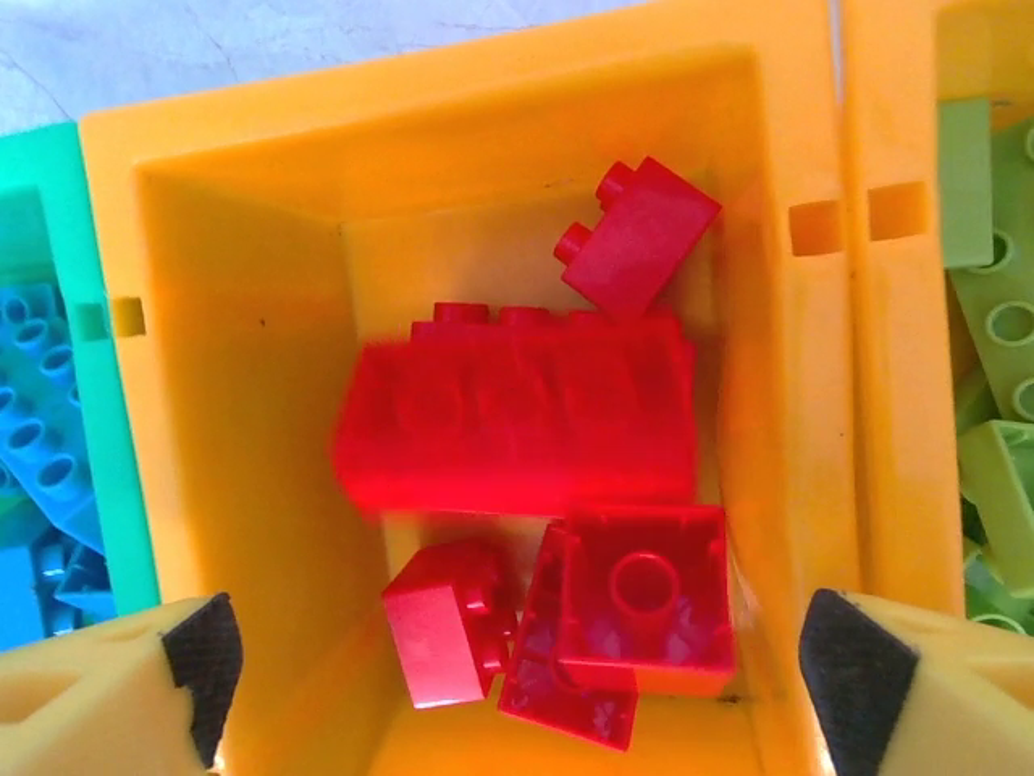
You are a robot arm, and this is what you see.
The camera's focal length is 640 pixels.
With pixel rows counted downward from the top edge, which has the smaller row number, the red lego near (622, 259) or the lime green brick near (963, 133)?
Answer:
the lime green brick
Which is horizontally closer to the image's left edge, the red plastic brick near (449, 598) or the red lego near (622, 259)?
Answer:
the red plastic brick
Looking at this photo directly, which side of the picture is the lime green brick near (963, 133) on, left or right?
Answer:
right
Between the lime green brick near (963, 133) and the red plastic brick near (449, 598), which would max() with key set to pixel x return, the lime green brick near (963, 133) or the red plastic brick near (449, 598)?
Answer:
the lime green brick
